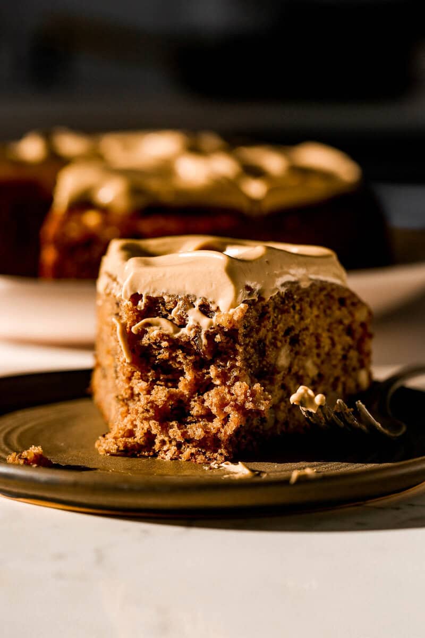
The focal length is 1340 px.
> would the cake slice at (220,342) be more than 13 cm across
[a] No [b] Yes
[a] No
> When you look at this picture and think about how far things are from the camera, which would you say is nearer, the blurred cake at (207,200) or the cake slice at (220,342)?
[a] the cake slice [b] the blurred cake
[a] the cake slice
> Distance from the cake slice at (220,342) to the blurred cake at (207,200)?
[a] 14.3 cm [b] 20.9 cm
[b] 20.9 cm
